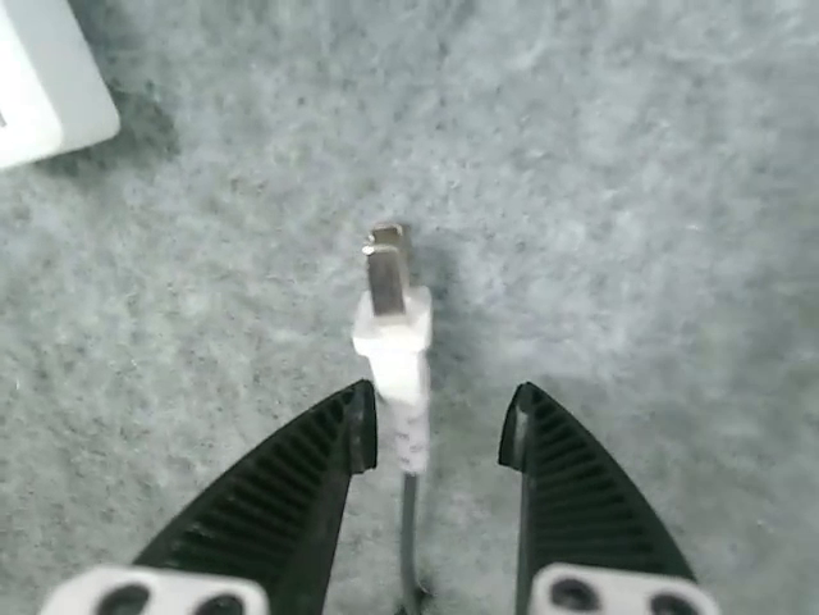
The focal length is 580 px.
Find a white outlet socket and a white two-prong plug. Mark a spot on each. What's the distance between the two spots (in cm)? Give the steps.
White outlet socket: at (58, 109), depth ≈ 9.4 cm
White two-prong plug: at (393, 314), depth ≈ 11.2 cm
Offset in the image plane ≈ 6.3 cm
Depth offset = 11.2 - 9.4 = 1.8 cm
Straight-line distance = √(offset in the image plane² + depth offset²) = √(6.3² + 1.8²) = 6.6 cm
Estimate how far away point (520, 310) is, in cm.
12.0
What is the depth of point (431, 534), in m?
0.153
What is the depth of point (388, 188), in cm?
11.2
